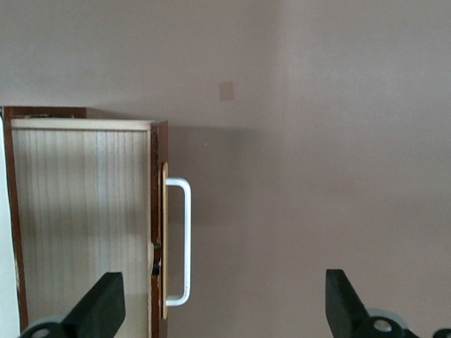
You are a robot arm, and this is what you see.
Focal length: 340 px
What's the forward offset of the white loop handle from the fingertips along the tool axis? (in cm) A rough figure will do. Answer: Approximately 26 cm.
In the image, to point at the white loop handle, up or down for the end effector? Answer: Down.
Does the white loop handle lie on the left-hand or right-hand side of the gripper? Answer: Left.
